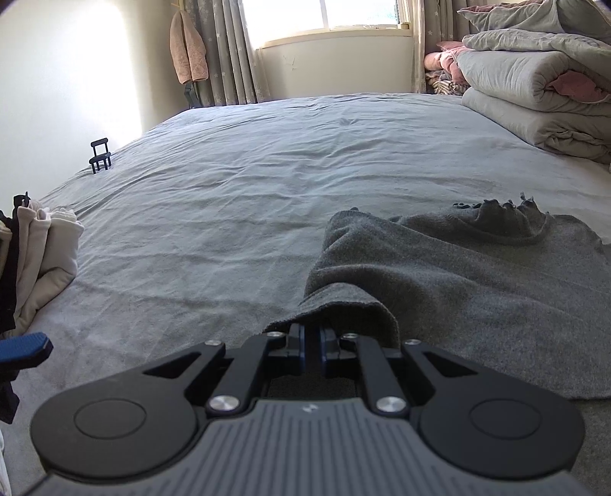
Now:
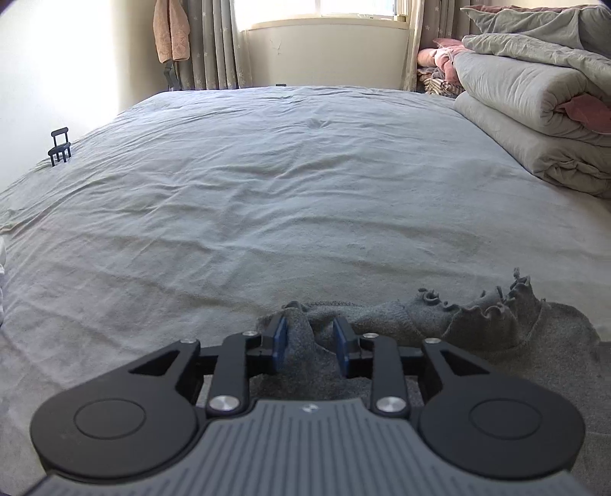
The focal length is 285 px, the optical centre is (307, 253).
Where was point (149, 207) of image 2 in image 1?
[220, 181]
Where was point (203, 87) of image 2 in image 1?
[224, 104]
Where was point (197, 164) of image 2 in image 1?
[252, 153]
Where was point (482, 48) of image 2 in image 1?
[481, 45]
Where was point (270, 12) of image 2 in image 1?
[281, 29]
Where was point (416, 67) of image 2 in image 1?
[424, 71]
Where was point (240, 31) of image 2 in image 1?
[254, 49]
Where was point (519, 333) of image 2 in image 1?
[531, 229]
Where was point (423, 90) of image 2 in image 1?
[433, 92]
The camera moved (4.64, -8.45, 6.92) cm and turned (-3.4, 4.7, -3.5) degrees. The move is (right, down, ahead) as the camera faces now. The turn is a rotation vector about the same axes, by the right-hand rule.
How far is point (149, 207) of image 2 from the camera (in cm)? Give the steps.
Same point in image 1: (220, 181)
Lens distortion: too large to triangulate
Estimated depth ~ 32.8 cm
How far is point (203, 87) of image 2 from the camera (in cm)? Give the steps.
Same point in image 1: (224, 104)
Lens distortion: too large to triangulate
Estimated depth ~ 202.1 cm
